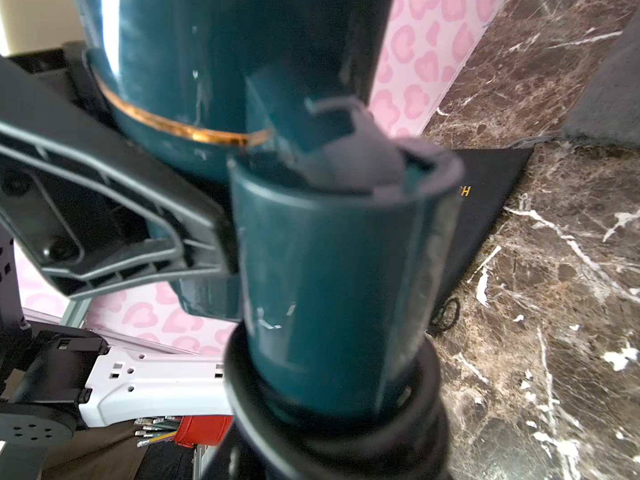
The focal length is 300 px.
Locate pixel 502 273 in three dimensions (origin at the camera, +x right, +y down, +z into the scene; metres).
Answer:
(0.214, 0.036, 0.355)

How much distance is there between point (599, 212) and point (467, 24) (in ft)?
1.622

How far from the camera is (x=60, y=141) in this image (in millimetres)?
64

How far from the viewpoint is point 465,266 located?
0.387 m

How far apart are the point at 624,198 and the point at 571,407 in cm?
18.8

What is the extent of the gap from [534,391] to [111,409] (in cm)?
41.3

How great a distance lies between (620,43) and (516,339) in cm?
32.8

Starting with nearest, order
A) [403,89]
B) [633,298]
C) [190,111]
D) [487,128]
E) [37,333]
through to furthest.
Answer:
[190,111]
[633,298]
[37,333]
[487,128]
[403,89]

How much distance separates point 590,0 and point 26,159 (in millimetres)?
611

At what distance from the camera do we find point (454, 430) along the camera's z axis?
0.329 metres

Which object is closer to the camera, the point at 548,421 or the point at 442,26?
the point at 548,421

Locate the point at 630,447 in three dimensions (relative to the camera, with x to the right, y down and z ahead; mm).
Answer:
(233, 145, 227)

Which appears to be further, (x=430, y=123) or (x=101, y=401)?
(x=430, y=123)

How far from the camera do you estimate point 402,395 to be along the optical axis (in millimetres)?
62

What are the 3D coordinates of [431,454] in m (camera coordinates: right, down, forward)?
(0.024, 0.044, 0.067)

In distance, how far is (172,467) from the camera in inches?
43.82

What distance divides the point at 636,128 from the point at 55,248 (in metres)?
0.436

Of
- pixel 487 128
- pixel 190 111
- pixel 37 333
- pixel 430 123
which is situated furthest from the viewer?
pixel 430 123

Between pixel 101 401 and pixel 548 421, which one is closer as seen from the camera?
pixel 548 421

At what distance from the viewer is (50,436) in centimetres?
29.0

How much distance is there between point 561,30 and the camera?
0.420 metres

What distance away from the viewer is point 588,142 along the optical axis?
32.7 cm

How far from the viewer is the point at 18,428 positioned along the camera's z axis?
27.6cm
